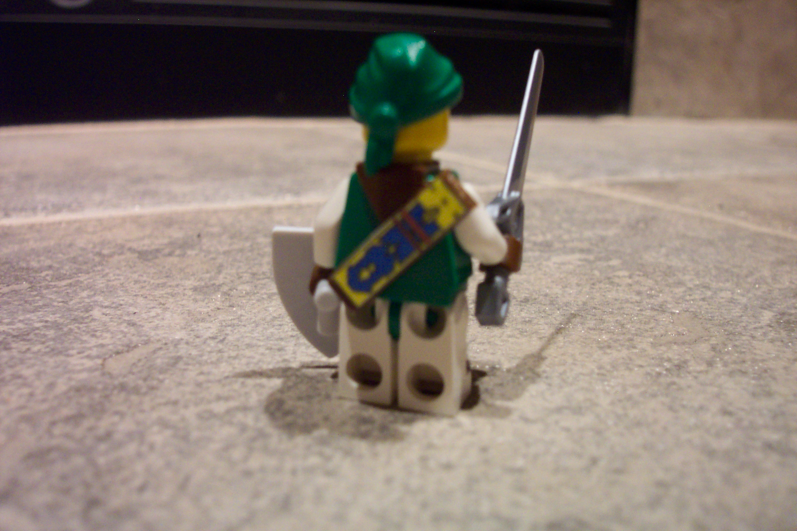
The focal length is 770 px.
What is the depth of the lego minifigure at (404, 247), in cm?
9.6
